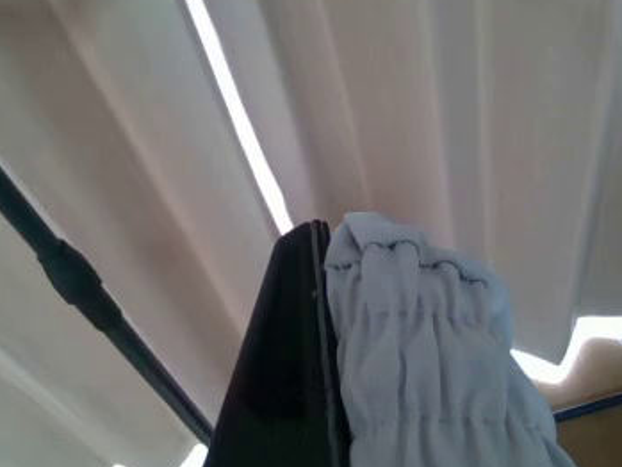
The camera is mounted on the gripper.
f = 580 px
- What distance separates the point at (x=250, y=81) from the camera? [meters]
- Approximately 0.539 meters
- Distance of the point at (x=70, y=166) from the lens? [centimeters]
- Approximately 58.7 centimeters
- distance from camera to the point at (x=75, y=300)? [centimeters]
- Approximately 44.3 centimeters
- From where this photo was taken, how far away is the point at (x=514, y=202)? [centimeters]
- Approximately 80.7 centimeters
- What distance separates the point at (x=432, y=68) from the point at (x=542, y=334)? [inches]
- Approximately 24.9 inches
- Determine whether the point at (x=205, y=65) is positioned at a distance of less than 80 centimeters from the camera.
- Yes
